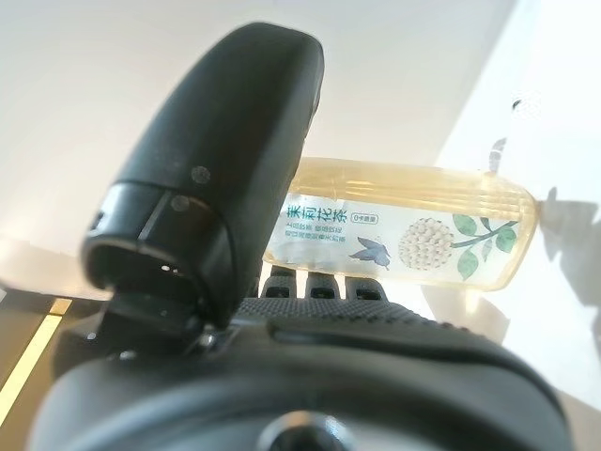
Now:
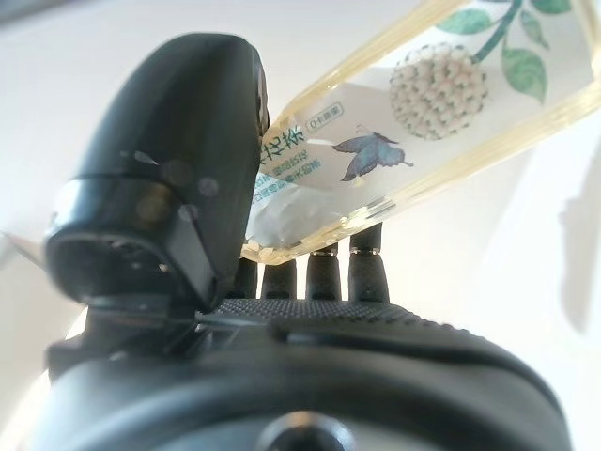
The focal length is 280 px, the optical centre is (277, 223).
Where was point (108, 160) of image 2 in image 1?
moved
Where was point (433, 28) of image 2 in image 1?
moved
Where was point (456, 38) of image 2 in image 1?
moved
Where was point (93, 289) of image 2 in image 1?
on the gripper
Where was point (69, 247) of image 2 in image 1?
on the gripper
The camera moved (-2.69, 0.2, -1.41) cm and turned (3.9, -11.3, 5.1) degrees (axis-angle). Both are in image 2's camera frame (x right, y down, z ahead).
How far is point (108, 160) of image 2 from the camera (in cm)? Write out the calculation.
Match in image 1: it moved, so can't triangulate
Depth by eye ≈ 5.5 cm
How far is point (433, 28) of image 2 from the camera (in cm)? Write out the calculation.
Match in image 1: it moved, so can't triangulate
Depth by eye ≈ 7.7 cm
